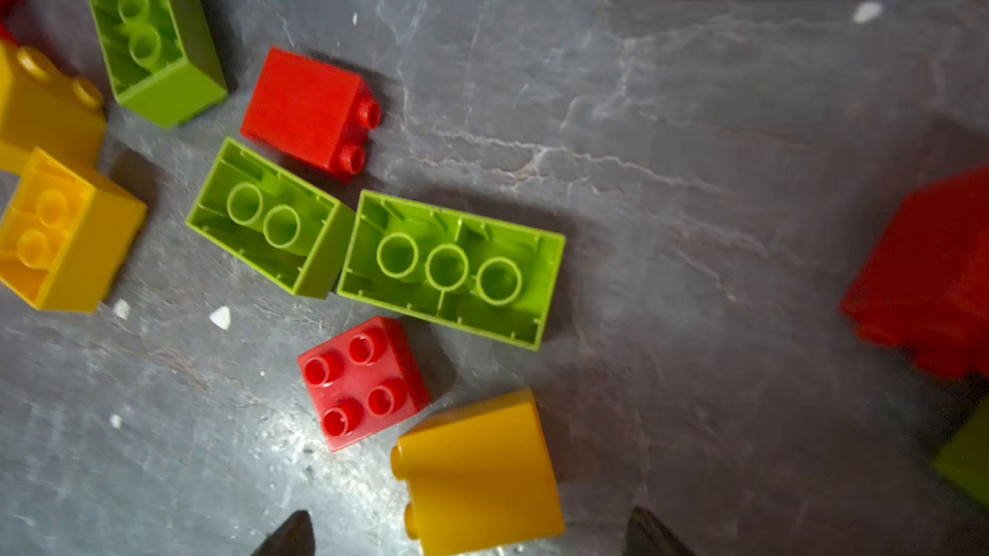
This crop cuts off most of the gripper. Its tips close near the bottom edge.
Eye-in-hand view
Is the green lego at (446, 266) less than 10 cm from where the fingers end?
Yes.

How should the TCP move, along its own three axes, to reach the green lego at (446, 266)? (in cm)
0.4 left / 4.8 up / 5.4 forward

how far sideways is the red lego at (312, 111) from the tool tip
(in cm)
5.1 left

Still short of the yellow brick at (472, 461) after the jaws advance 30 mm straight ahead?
No.

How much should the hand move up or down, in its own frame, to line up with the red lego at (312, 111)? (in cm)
9.0 up

